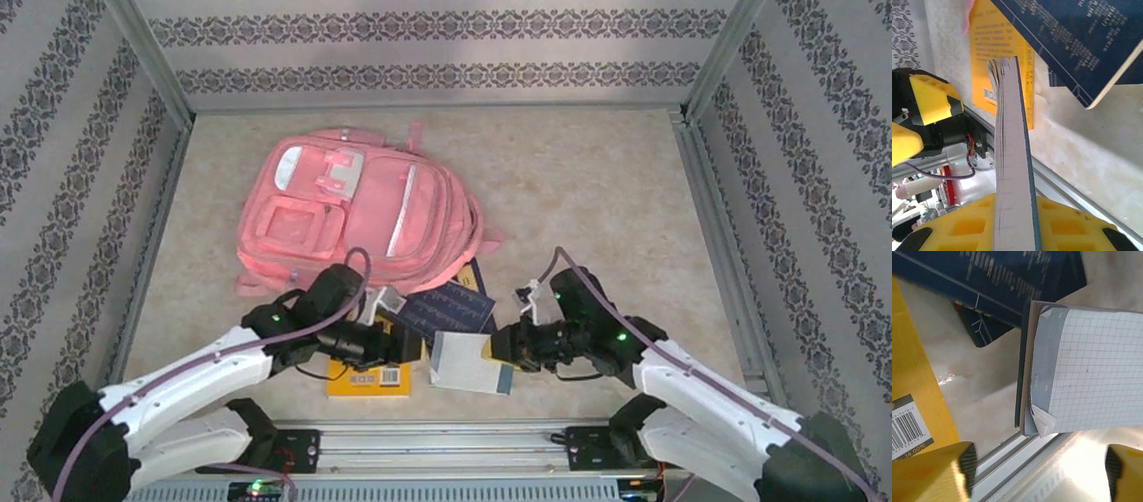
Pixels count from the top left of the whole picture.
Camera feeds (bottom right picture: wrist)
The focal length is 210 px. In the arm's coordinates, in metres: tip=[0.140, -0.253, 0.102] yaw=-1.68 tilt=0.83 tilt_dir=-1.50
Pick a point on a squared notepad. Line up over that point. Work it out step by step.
Squared notepad: pixel (1105, 371)
Where the gripper would land: (951, 397)
Offset right in the picture ~ 0.074 m
Offset up in the picture ~ 0.022 m
Picture right, in the arm's axes = (cos(yaw), sin(yaw)) = (cos(-1.68), sin(-1.68)) = (-0.109, -0.994)
Picture up, in the arm's axes = (-sin(yaw), cos(yaw)) = (0.994, -0.109)
Move = offset right * picture right + offset up * picture up = 0.074 * (-0.109, -0.994) + 0.022 * (0.994, -0.109) = (0.014, -0.076) m
Goal = tip + move = (0.140, -0.253) + (0.014, -0.076) = (0.154, -0.329) m
Length of the move = sqrt(0.014**2 + (-0.076)**2) = 0.077 m
Lined up before moving (within 0.02 m)? 0.077 >= 0.02, so no
